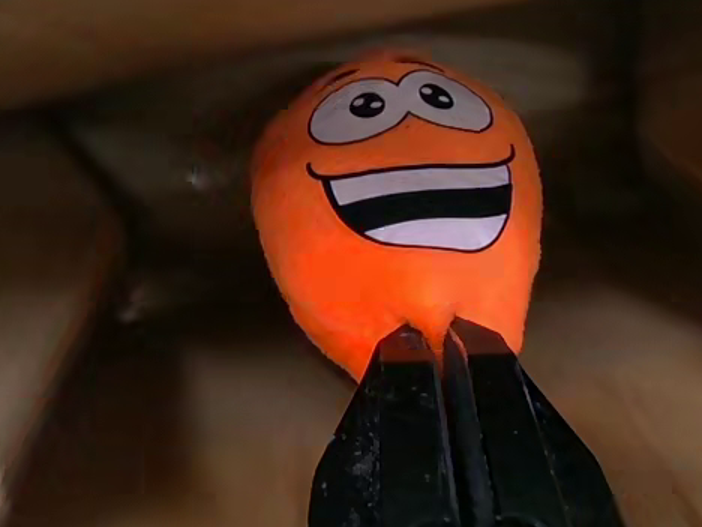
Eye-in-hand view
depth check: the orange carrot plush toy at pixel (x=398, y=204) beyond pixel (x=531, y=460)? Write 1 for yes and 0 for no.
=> 1
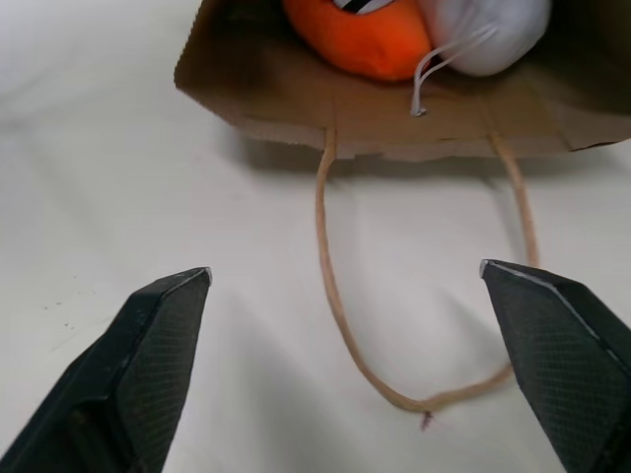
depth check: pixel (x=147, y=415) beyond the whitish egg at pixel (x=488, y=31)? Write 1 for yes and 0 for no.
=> 0
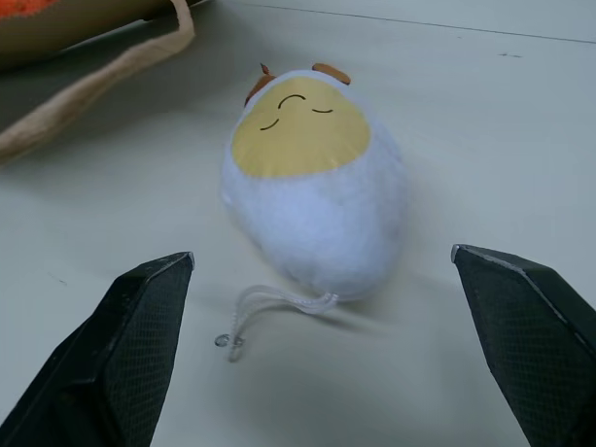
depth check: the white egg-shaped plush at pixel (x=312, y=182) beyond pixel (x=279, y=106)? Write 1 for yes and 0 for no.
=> 0
